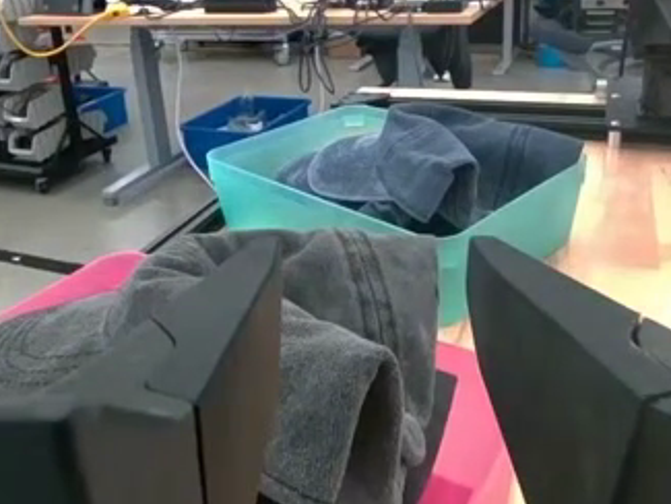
Quick one: is the bin at (263, 203) leftward of the tool tip? (Y/N)
=> Y
Tell me whether the jaws would still fall short of the bin at (263, 203) once pushed 0.6 metres along their axis. (Y/N)
=> N
